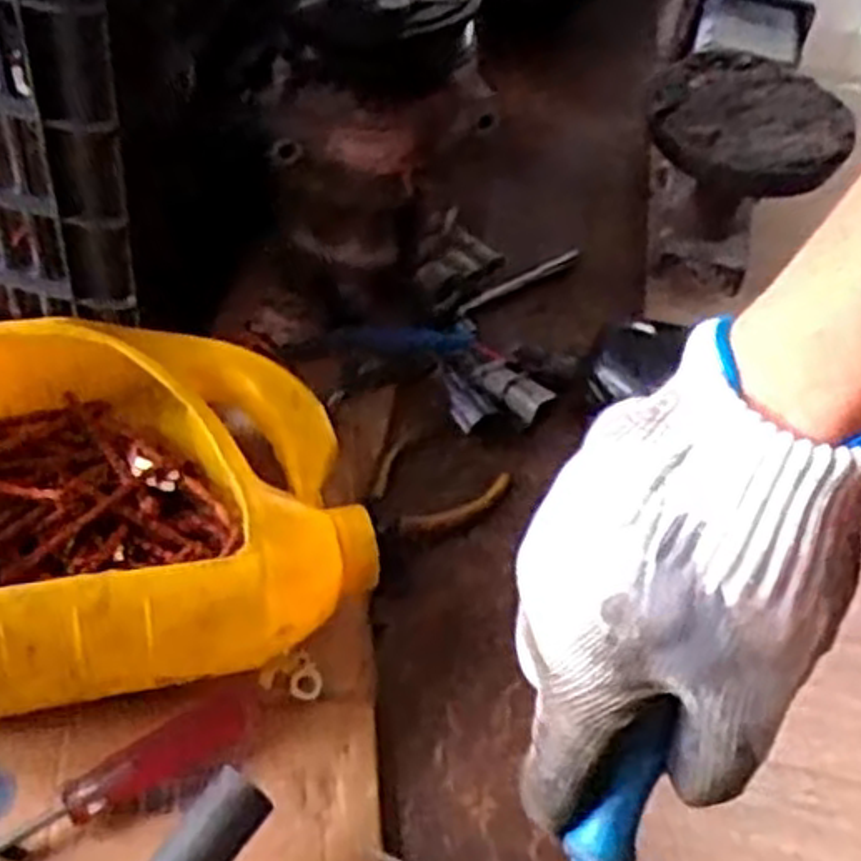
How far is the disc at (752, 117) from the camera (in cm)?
66.6
